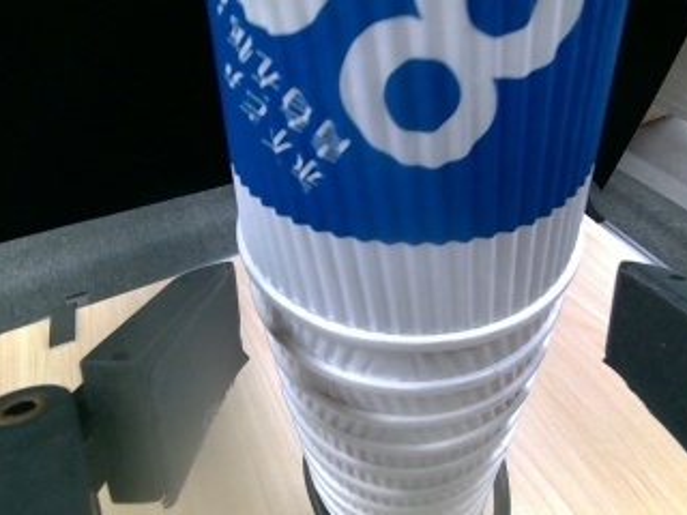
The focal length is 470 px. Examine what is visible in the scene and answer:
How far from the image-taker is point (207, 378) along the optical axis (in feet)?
0.265

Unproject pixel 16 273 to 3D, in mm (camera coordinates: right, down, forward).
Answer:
(-952, 47, 1437)

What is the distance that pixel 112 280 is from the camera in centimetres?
139.6

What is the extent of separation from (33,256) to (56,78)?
2.083 feet

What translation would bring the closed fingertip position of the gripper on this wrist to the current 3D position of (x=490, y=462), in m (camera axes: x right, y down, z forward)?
(0.022, 0.049, 0.012)

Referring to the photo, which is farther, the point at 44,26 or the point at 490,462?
the point at 44,26

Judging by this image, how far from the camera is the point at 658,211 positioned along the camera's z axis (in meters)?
1.460

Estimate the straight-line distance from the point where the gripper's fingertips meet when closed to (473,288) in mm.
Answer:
48

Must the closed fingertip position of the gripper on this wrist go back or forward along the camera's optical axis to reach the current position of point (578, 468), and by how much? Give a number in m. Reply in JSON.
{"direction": "forward", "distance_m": 0.203}

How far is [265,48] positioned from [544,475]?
1.146 feet

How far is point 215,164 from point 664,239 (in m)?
1.394

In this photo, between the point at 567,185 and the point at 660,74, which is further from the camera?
the point at 660,74

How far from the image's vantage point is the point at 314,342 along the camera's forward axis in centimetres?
7.7

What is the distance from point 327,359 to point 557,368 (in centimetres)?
35.1

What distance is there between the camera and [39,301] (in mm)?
1358

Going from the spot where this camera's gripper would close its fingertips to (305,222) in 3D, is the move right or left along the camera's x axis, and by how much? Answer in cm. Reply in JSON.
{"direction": "left", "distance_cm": 2.3}

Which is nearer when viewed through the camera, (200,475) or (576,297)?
(200,475)

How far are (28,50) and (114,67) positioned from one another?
0.159 metres

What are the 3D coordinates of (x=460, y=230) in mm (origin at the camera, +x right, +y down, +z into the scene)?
(15, -3, 57)

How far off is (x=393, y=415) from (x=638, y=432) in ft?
1.108

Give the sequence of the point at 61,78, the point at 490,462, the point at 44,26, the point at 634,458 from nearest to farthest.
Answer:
the point at 490,462 < the point at 634,458 < the point at 44,26 < the point at 61,78

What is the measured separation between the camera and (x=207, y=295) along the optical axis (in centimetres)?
8.2

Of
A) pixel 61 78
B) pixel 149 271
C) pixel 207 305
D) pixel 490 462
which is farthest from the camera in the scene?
pixel 149 271

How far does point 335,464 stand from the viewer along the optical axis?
0.116 meters

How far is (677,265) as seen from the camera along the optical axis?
129.2 cm

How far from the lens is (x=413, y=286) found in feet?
0.207

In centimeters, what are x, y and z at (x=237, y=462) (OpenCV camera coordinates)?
(-7.5, 14.6, 33.9)
